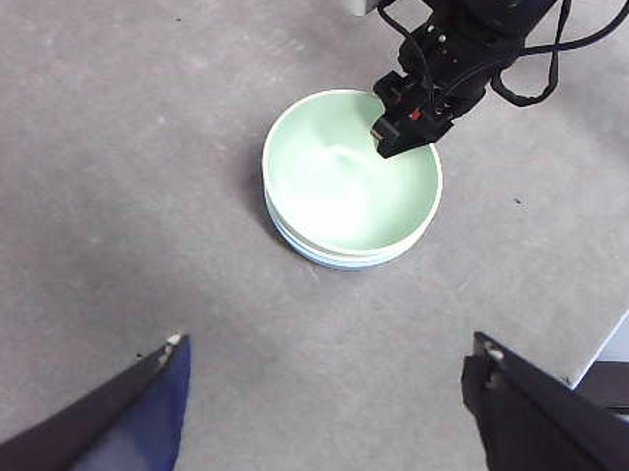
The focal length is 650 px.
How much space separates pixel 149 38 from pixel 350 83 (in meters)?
0.201

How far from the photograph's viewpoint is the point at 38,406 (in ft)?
1.563

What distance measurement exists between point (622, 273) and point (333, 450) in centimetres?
29.5

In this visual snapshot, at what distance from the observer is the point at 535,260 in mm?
565

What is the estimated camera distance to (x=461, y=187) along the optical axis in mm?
594

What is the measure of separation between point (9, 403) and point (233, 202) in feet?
0.742

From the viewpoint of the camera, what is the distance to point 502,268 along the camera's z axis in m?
0.560

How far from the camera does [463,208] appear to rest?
0.583 m

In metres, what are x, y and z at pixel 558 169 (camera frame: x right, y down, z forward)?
(0.230, -0.062, 0.613)

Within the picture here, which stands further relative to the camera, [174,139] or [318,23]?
[318,23]

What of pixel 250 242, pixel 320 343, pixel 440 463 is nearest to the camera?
pixel 440 463

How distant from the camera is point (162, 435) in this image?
0.372 ft

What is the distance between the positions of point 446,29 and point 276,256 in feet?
0.750

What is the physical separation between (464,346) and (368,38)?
1.095ft

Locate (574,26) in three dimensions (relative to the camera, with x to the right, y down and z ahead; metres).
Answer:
(0.282, -0.227, 0.704)

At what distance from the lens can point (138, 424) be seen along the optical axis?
4.07 inches

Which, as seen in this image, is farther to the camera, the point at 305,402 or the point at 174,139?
the point at 174,139

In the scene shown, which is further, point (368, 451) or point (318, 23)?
point (318, 23)

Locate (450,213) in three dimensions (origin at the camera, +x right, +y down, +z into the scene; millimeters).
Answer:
(121, -20, 580)

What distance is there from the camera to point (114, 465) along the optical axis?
3.77 inches

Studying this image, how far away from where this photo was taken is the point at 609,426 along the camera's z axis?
91 mm

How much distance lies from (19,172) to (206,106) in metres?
0.170

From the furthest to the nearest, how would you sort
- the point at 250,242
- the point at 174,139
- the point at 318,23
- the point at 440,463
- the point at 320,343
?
1. the point at 318,23
2. the point at 174,139
3. the point at 250,242
4. the point at 320,343
5. the point at 440,463
